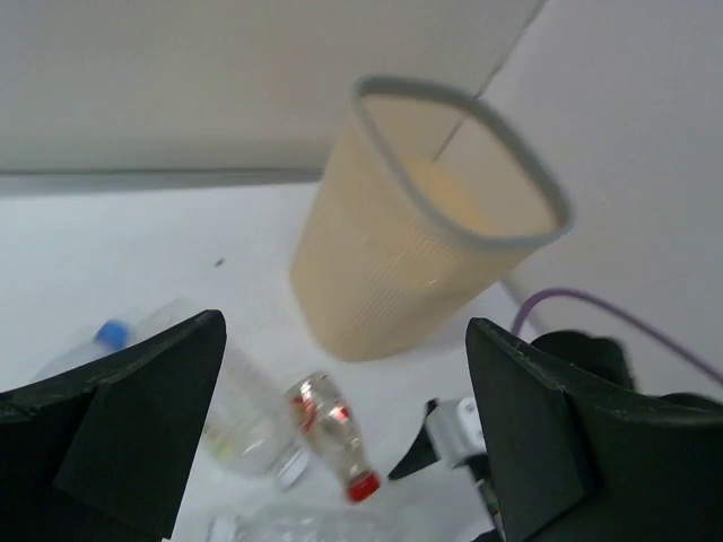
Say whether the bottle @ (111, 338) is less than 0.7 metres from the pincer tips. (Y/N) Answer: Y
